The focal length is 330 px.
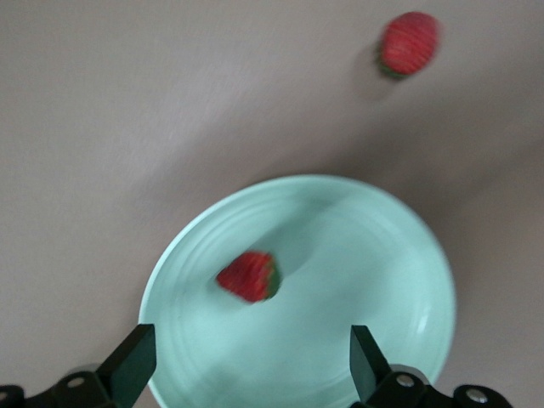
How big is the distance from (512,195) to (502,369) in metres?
0.14

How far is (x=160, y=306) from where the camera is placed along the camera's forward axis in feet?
0.64

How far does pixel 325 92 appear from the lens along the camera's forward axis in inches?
7.91

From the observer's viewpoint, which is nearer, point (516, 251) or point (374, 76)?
point (374, 76)

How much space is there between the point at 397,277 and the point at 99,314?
0.650 feet

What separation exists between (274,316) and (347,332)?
5.3cm

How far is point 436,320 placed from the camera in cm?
22.1

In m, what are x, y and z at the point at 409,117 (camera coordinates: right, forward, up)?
(0.086, 0.210, 0.057)

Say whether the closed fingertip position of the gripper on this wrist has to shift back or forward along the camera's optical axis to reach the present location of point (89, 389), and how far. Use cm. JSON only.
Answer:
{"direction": "back", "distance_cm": 6.5}

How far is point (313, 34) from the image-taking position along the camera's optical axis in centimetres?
19.4

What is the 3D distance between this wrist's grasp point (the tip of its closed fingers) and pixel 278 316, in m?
0.06

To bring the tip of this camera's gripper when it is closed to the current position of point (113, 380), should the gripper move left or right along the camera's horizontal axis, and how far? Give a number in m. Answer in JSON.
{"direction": "left", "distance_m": 0.046}

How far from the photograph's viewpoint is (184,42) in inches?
7.38

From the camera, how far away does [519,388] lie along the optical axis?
0.848 feet

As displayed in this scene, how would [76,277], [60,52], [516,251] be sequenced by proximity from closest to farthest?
[60,52]
[76,277]
[516,251]

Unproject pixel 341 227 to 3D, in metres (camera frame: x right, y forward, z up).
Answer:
(0.043, 0.212, -0.013)

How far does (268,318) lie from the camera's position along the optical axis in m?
0.22

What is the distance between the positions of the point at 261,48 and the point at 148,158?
93mm

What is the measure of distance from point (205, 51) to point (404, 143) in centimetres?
13.5

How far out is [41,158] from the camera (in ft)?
0.63

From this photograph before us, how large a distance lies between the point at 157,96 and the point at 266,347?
175 millimetres

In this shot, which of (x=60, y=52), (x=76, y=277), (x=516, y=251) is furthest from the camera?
(x=516, y=251)

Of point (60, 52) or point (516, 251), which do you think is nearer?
point (60, 52)

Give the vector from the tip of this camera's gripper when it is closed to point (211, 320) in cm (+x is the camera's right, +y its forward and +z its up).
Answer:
(-3.1, 5.1, -1.2)

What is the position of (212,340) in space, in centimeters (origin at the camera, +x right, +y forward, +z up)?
(-4.1, 21.7, -8.8)

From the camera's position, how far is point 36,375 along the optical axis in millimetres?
215

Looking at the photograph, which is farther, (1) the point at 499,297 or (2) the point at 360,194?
(1) the point at 499,297
